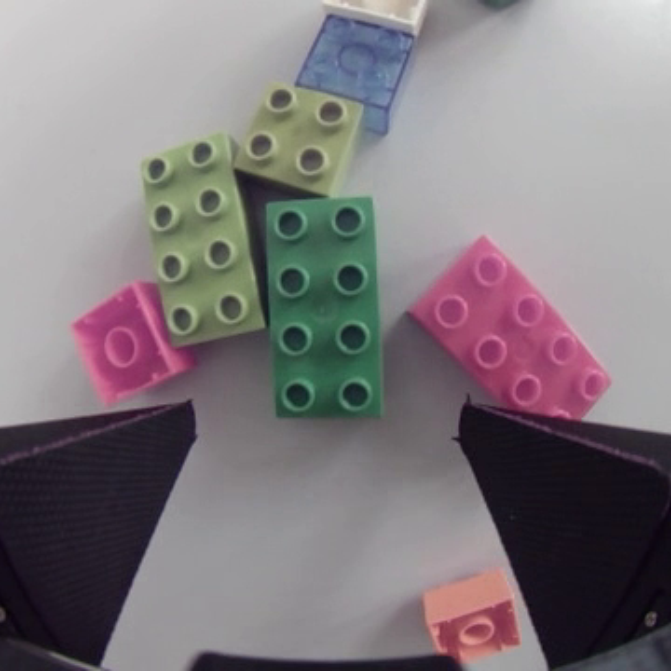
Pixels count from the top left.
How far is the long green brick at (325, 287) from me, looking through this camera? 11.6 cm.
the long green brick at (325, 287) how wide 2.9 cm.
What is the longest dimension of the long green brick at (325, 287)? 6.1 cm.
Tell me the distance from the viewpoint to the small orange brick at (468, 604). 11.4 cm.
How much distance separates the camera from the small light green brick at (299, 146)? 11.7 cm.
